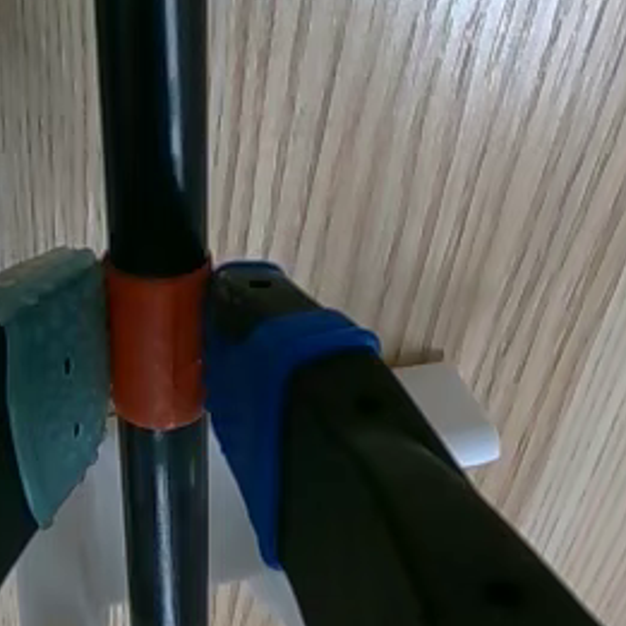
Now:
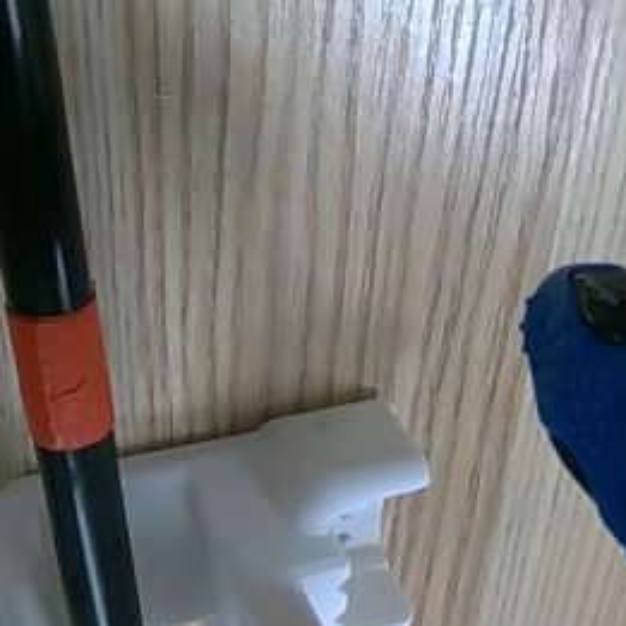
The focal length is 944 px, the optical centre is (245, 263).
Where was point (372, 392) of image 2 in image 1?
[439, 353]
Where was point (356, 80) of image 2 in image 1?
[478, 32]
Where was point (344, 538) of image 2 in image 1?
hidden
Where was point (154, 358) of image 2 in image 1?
hidden
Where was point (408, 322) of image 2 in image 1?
[487, 286]
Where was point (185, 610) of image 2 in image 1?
[239, 565]
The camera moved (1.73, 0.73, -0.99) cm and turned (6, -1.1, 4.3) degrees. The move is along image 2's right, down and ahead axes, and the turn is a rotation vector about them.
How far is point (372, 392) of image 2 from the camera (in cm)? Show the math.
Same point in image 1: (439, 353)
Lens distortion: small
With the camera's turn undone = (439, 353) rotated by (-6, 1.1, -4.3) degrees = (471, 439)
Parallax in x = 471 - 372 = 99 px
Pixels from centre = 471 - 245 = 226 px
Depth = (focal length * move right - pixels from centre * move ahead) / parallax = (944 * 1.73 - 226 * (-0.99)) / 99 = (1633.12 - (-223.74)) / 99 = 1856.86 / 99 = 18.8 cm
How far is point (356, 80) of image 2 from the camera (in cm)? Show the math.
Same point in image 1: (478, 32)
Lens distortion: small
With the camera's turn undone = (478, 32) rotated by (-6, 1.1, -4.3) degrees = (478, 117)
Parallax in x = 478 - 356 = 122 px
Pixels from centre = 478 - 245 = 233 px
Depth = (focal length * move right - pixels from centre * move ahead) / parallax = (944 * 1.73 - 233 * (-0.99)) / 122 = (1633.12 - (-230.67)) / 122 = 1863.79 / 122 = 15.3 cm
